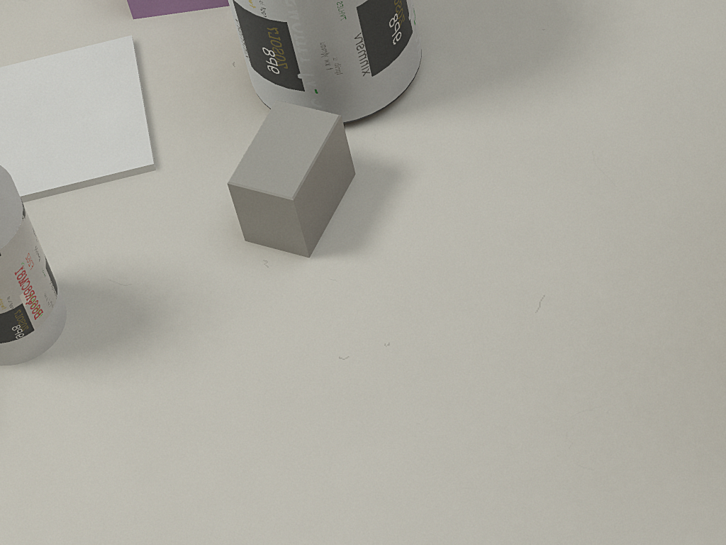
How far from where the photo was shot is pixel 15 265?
0.91 meters

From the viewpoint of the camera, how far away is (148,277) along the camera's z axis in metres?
0.97

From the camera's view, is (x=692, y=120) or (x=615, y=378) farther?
(x=692, y=120)

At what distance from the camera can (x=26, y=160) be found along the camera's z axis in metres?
1.01

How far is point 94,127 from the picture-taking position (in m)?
1.02

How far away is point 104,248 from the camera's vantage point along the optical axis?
0.98m

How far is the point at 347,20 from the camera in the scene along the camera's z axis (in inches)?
37.47

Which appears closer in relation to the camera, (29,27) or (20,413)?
(20,413)

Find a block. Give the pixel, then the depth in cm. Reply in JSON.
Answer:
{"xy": [292, 178], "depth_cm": 93.8}

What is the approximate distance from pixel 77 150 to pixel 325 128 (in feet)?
0.40

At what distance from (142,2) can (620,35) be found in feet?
0.69

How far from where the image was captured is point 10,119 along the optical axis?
102.8 centimetres

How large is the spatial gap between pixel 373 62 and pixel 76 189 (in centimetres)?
13.6

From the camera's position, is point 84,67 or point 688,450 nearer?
point 688,450

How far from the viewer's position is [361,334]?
3.064 ft

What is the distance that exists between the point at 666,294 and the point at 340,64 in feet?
0.54

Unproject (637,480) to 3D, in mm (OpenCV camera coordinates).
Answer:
(100, 76, 874)

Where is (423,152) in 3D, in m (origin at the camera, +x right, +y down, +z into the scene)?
(0.025, -0.049, 0.986)
